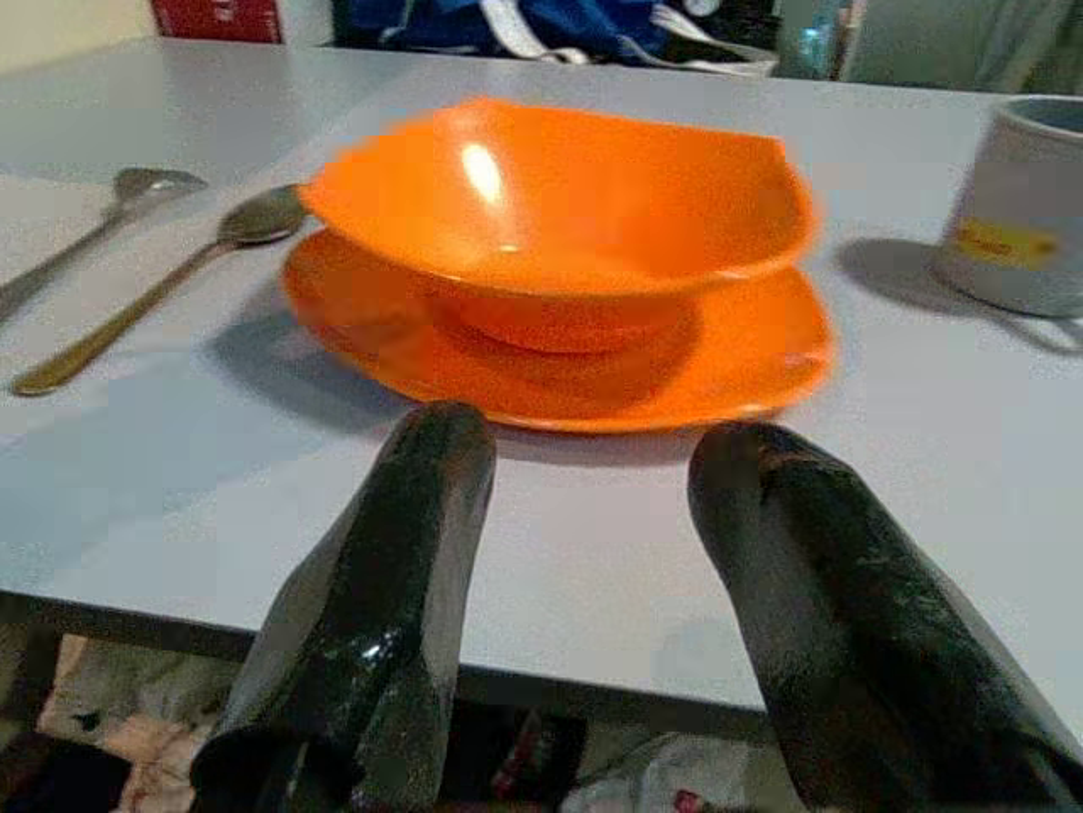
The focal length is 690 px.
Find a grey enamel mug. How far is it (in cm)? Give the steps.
Pixel: (1012, 237)
Edge pixels: (1009, 100), (1009, 309)
Apparent span = 309 − 100 = 209 px
Actual span ≈ 9.4 cm
Depth = focal length × actual span / apparent span = 690 × 9.4 / 209 = 31.0 cm
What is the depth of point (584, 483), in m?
0.20
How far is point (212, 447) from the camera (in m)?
0.21
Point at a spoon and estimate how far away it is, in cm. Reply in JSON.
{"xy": [273, 215], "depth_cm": 34.5}
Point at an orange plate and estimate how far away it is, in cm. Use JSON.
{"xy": [750, 351], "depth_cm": 25.6}
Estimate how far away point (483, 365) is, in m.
0.25
